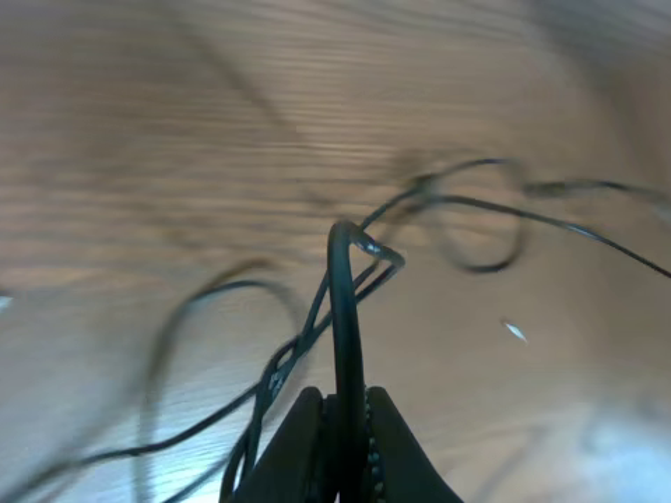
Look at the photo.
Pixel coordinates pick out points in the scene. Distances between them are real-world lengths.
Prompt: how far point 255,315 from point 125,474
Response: ~12.6 centimetres

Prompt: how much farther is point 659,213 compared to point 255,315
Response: Around 19.6 centimetres, I think.

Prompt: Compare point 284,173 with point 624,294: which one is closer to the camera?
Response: That would be point 284,173.

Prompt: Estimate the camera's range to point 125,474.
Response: Its depth is about 28.1 centimetres.

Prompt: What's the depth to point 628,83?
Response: I'd estimate 51.9 centimetres.

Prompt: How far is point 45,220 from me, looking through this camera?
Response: Somewhere near 27.8 centimetres.

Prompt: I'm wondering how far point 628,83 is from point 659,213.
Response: Around 15.6 centimetres, point to point.

